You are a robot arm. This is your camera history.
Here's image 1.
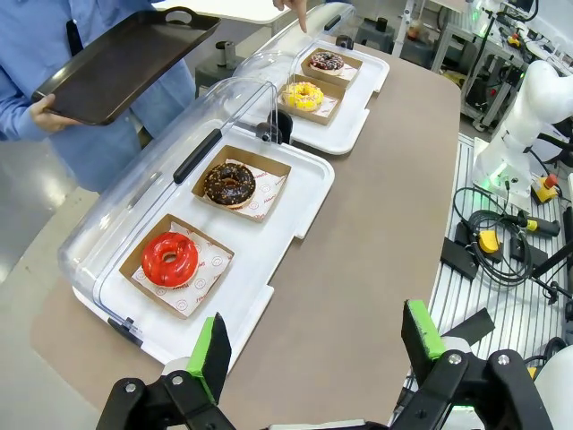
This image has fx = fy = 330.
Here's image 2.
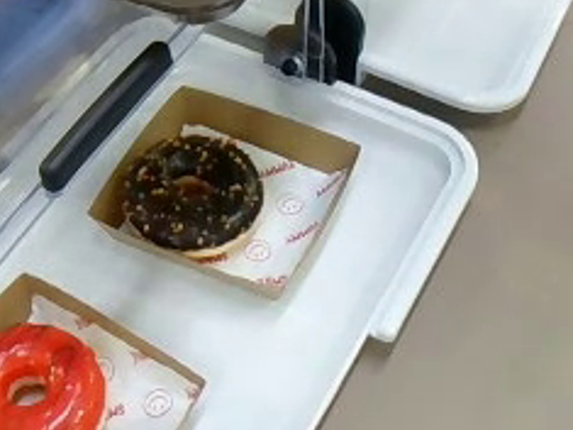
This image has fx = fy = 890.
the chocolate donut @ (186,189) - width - 95 millimeters
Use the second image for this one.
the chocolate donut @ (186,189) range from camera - 571 millimeters
